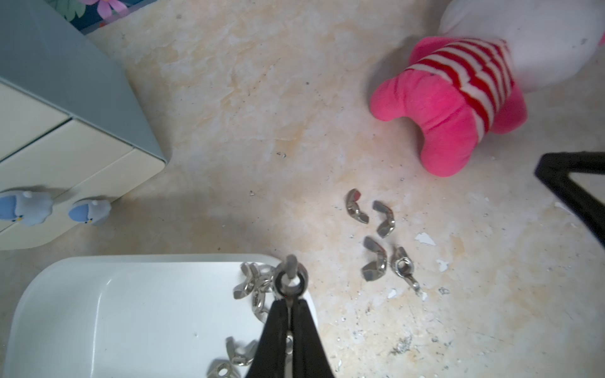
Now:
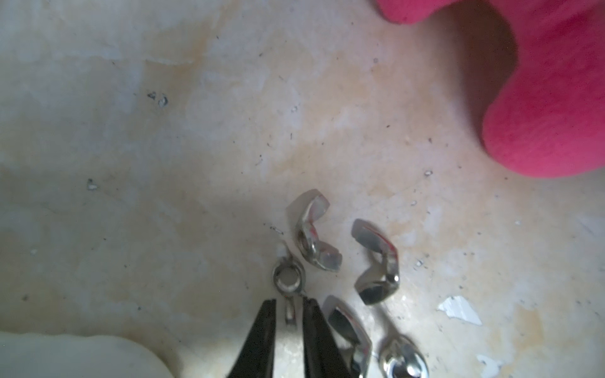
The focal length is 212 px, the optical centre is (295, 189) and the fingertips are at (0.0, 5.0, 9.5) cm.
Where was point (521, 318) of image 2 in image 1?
[453, 241]
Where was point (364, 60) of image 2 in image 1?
[369, 135]
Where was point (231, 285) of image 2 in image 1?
[319, 235]
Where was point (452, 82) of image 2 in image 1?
[407, 141]
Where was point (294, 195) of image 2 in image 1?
[345, 192]
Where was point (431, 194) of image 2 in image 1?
[405, 188]
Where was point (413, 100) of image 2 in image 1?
[391, 149]
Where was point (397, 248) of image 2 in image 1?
[393, 212]
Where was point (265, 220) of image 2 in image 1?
[332, 204]
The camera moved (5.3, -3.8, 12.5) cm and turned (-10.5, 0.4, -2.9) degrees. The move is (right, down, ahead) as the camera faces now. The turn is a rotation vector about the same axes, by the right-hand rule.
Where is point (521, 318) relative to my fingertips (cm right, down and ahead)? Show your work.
Match in image 1: (453, 241)
Lens distortion: small
With the camera's turn undone = (453, 241) rotated by (10.5, -0.4, 2.9) degrees = (444, 209)
Shift in y = 209 - 318 = -109 px
Pixels from centre = 209 - 189 = 20 px
Depth = (focal length * move down - pixels from centre * move ahead) / shift = (212 * (-3.8) - 20 * 12.5) / (-109) = (-805.6 - 250) / (-109) = -1055.6 / (-109) = 9.7 cm
Right of the camera ≈ 10.4 cm
Down from the camera ≈ 5.6 cm
Offset = (right, down, depth) - fingertips = (10.4, 5.6, 9.7) - (0.0, 5.0, 9.5) = (10.4, 0.6, 0.2) cm
Between the fingers? no
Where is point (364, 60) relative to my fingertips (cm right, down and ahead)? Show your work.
Match in image 1: (369, 135)
Lens distortion: small, but non-square pixels can throw off triangulation
Depth by eye ≈ 9.9 cm
Right of the camera ≈ 3.2 cm
Down from the camera ≈ -5.6 cm
Offset = (right, down, depth) - fingertips = (3.2, -5.6, 9.9) - (0.0, 5.0, 9.5) = (3.2, -10.6, 0.4) cm
Between the fingers? no
